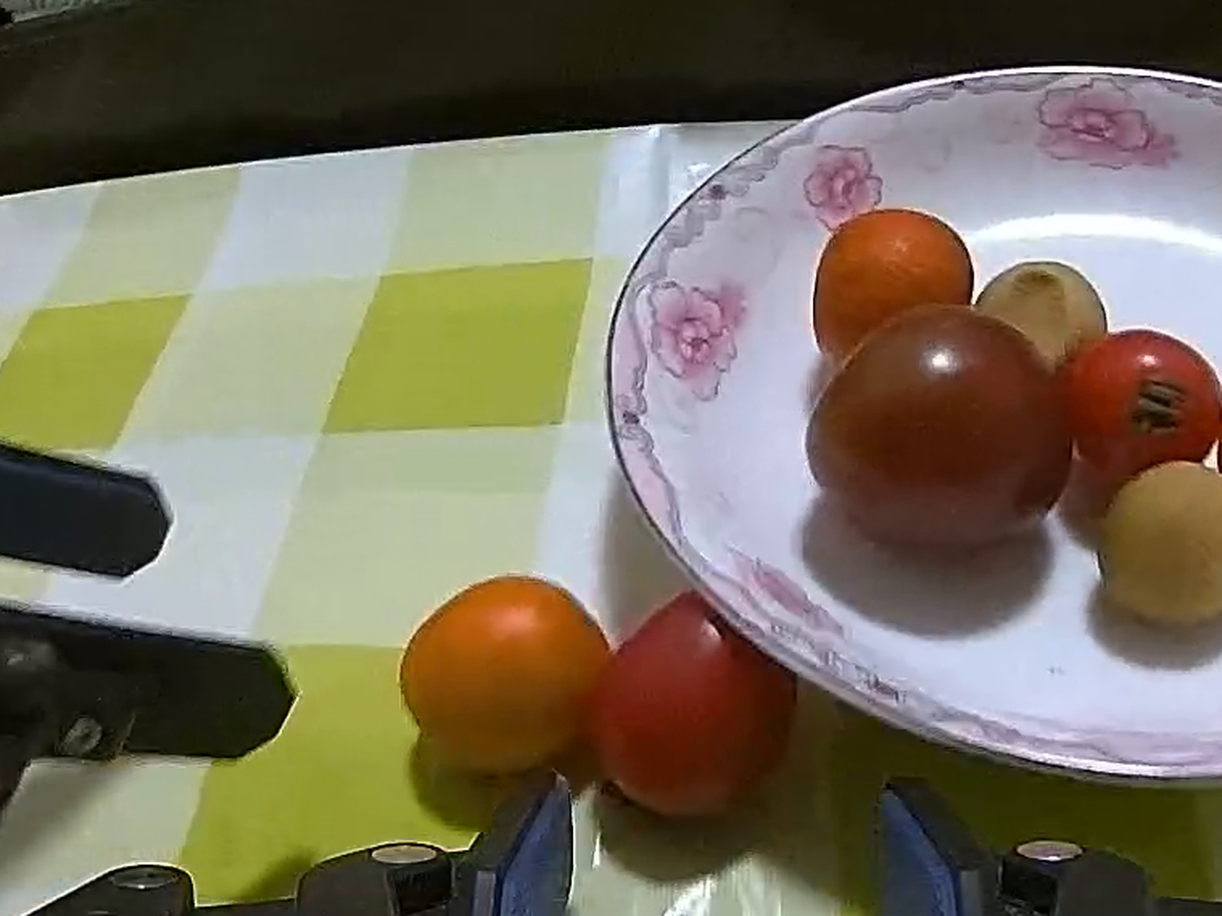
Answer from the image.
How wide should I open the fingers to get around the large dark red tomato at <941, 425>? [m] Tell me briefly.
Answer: Roughly 0.040 m.
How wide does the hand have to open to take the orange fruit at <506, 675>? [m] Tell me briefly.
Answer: 0.031 m or so.
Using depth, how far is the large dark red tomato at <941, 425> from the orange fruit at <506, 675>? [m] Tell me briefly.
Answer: Around 0.075 m.
